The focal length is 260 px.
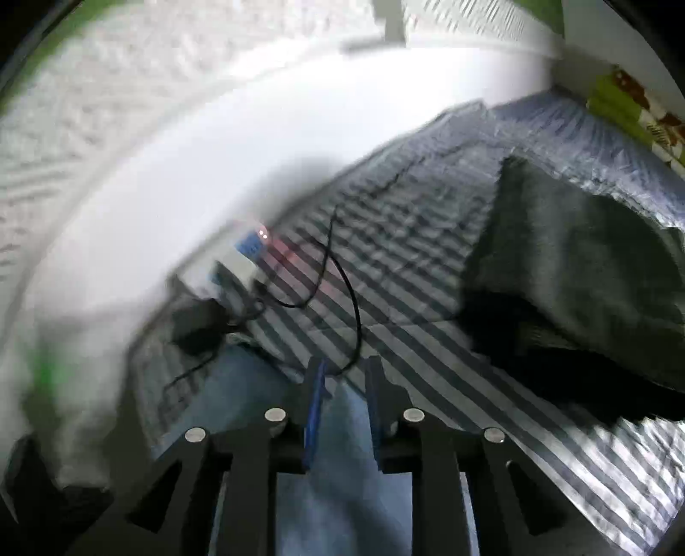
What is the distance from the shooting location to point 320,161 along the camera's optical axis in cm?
37.5

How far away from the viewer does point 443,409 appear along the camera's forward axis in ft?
0.574

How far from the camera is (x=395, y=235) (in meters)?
0.277

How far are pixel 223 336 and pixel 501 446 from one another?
0.258 m

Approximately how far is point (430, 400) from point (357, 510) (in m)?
0.098

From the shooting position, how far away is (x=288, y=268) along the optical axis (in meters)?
0.292

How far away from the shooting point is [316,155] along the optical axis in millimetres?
364

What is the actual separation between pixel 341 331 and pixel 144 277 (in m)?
0.289

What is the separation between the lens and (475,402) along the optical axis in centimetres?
17.1

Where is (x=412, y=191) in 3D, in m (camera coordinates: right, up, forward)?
(0.089, 0.136, 0.317)

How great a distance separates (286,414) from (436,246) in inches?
9.09

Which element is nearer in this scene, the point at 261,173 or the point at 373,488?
the point at 373,488

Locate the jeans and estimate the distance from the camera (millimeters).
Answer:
(342, 449), 157 millimeters

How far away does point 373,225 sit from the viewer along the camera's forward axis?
0.292m

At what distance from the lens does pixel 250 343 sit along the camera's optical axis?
9.30 inches

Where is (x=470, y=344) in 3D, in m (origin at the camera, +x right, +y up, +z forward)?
(0.102, -0.039, 0.194)

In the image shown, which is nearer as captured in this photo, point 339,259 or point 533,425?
point 533,425

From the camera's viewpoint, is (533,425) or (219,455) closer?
(219,455)
